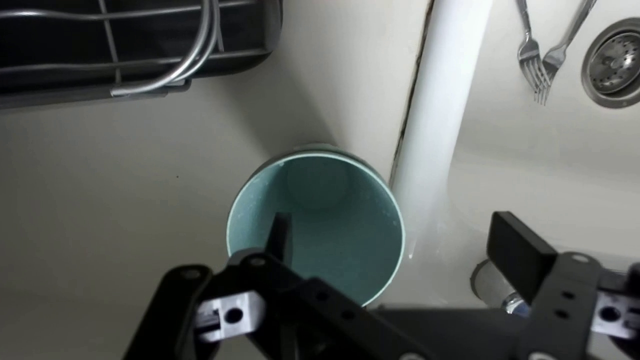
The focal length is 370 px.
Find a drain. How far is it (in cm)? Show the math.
Position in the image: (612, 58)
Opposite edges: (610, 26), (610, 107)
Apparent span = 107 - 26 = 81 px
Actual span: about 10.4 cm
Distance from the camera = focal length * actual span / apparent span = 370 * 10.4 / 81 = 47.5 cm
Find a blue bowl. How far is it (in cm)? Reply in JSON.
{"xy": [316, 183], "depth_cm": 30.9}
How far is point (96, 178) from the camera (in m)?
0.314
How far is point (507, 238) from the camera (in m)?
0.146
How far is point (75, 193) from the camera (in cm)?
31.8
